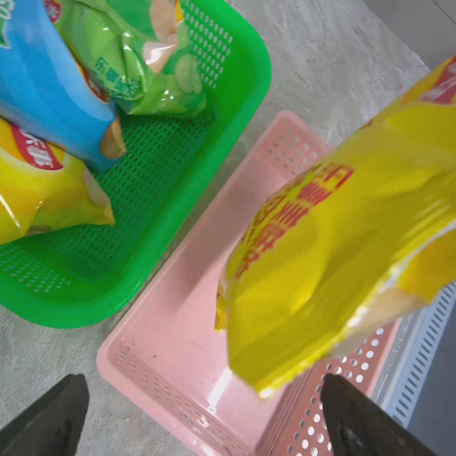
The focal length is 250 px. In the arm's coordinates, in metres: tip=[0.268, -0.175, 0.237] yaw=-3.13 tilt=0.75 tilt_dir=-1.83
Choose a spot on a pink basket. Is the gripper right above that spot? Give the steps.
Pink basket: at (163, 357)
Going straight down, the gripper lands at: (163, 329)
Gap right in the image ≈ 0.002 m
Gap up in the image ≈ -0.028 m
Image right, in the arm's axes = (cos(yaw), sin(yaw)) = (cos(-3.13), sin(-3.13)) = (-1.000, -0.012)
Image up, in the arm's axes = (-sin(yaw), cos(yaw)) = (0.012, -1.000)
Move = gap right × image right + gap up × image up = 0.002 × (-1.000, -0.012) + (-0.028) × (0.012, -1.000) = (-0.002, 0.028) m
New position = tip + move = (0.268, -0.175) + (-0.002, 0.028) = (0.266, -0.147) m
Distance to move = √((-0.002)² + 0.028²) = 0.028 m
Lined up (within 0.02 m)? 0.028 ≥ 0.02, so no
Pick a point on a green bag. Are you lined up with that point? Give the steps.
Green bag: at (128, 38)
Going straight down, the gripper lands at: (163, 329)
Gap right in the image ≈ -0.046 m
Gap up in the image ≈ 0.220 m
Image right, in the arm's axes = (cos(yaw), sin(yaw)) = (cos(-3.13), sin(-3.13)) = (-1.000, -0.012)
Image up, in the arm's axes = (-sin(yaw), cos(yaw)) = (0.012, -1.000)
Move = gap right × image right + gap up × image up = -0.046 × (-1.000, -0.012) + 0.220 × (0.012, -1.000) = (0.049, -0.219) m
New position = tip + move = (0.268, -0.175) + (0.049, -0.219) = (0.317, -0.394) m
Distance to move = √(0.049² + (-0.219)²) = 0.224 m
Lined up (within 0.02 m)? 0.224 ≥ 0.02, so no
